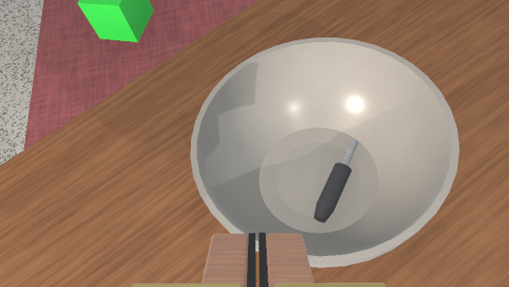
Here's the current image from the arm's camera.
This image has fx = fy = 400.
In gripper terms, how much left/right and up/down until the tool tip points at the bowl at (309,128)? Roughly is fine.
Right by 30 mm; up by 12 mm.
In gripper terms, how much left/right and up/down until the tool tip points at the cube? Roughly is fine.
Left by 94 mm; up by 82 mm.
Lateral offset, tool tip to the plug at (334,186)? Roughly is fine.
Right by 39 mm.
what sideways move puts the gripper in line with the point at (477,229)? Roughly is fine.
Right by 108 mm.
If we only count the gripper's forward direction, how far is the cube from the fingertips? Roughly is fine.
195 mm.
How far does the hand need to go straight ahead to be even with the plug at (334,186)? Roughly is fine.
99 mm.
